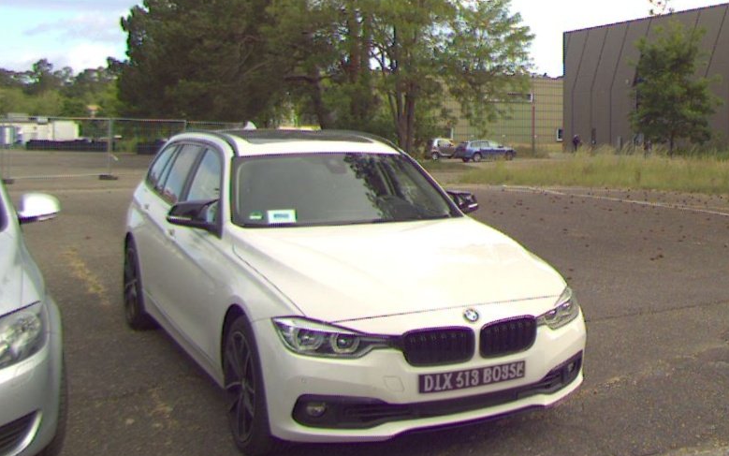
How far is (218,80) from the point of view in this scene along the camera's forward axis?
4540 cm

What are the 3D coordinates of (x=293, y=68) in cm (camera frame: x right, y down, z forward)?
(-385, -841, 5165)

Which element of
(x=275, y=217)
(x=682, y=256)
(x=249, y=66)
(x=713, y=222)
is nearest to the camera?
(x=275, y=217)

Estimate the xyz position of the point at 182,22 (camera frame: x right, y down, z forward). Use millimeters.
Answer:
(-8322, -9257, 44467)

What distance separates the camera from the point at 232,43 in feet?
148

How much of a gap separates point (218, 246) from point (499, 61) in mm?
38567

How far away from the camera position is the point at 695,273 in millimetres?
8702

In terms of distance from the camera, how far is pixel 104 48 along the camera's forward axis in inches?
3041

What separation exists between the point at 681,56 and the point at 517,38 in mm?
8462

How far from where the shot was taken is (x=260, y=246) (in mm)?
4856

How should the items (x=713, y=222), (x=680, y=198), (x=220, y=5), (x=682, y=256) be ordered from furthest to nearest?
(x=220, y=5) > (x=680, y=198) > (x=713, y=222) > (x=682, y=256)

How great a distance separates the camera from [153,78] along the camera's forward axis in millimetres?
50433

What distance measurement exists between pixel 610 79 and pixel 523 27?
28658 millimetres

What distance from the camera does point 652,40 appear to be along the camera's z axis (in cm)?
4396

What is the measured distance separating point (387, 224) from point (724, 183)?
16.0m

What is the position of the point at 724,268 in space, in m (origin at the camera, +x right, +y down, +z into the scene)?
(3.63, 0.43, 8.98)

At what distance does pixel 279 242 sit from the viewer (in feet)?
16.1

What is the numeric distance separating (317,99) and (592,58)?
1312 inches

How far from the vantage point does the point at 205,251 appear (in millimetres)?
5237

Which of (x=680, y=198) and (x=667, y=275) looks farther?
(x=680, y=198)

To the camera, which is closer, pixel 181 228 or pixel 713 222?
pixel 181 228

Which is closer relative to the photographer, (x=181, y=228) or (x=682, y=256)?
(x=181, y=228)

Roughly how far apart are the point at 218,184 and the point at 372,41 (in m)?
45.5
